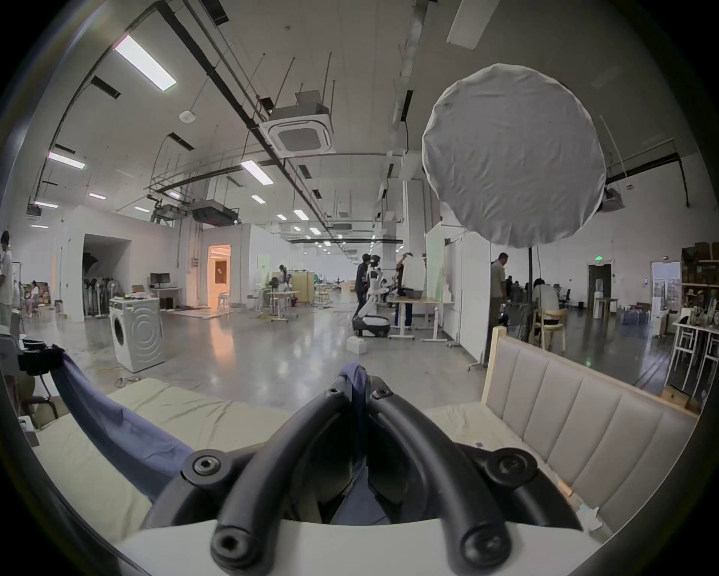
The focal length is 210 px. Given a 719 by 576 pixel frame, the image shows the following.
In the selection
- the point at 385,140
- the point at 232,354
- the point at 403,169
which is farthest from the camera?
the point at 385,140

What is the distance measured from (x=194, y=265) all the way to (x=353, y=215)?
6.276m

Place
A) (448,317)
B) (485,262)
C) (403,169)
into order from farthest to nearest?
1. (403,169)
2. (448,317)
3. (485,262)

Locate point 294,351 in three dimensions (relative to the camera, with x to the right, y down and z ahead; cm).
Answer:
(-98.8, 96.4, 305.0)

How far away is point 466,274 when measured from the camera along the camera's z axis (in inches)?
114.22

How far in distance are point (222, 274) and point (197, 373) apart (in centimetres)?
560.9

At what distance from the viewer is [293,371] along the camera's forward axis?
7.710 feet

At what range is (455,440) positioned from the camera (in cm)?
62.0

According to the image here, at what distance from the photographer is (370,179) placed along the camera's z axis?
7151 mm

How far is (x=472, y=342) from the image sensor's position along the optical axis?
260.1cm

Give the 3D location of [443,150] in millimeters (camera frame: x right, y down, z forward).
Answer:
(358, -585, 738)

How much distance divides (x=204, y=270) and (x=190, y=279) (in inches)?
23.59

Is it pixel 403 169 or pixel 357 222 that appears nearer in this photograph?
pixel 403 169

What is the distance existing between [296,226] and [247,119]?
5095 millimetres

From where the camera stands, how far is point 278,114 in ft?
7.309

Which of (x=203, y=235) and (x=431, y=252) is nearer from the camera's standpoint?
(x=431, y=252)

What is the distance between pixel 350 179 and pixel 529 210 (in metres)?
7.589

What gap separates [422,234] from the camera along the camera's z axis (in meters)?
5.575

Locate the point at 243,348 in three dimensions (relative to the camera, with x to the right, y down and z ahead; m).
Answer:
(-1.857, 0.962, 3.000)

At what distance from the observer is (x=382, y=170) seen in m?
6.548

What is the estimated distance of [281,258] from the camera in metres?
7.212

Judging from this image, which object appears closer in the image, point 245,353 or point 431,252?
point 245,353

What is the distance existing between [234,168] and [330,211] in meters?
4.397
